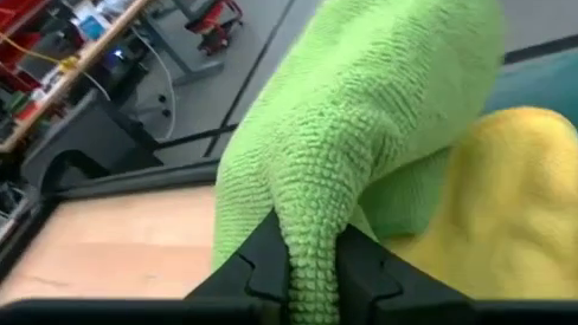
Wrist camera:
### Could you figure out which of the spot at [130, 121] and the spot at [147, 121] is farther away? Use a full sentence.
Between the spot at [130, 121] and the spot at [147, 121], the greater distance from the camera belongs to the spot at [147, 121].

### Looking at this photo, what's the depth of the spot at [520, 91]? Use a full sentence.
The estimated depth of the spot at [520, 91] from the camera is 7.1 inches.

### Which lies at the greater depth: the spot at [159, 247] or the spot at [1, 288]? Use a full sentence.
Comparing how far the spot at [159, 247] and the spot at [1, 288] are from the camera, the farther is the spot at [1, 288].

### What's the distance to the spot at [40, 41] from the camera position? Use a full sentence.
The photo places the spot at [40, 41] at a depth of 97.5 inches.

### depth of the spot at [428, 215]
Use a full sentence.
Measured from the camera, the spot at [428, 215] is 5.6 inches away.

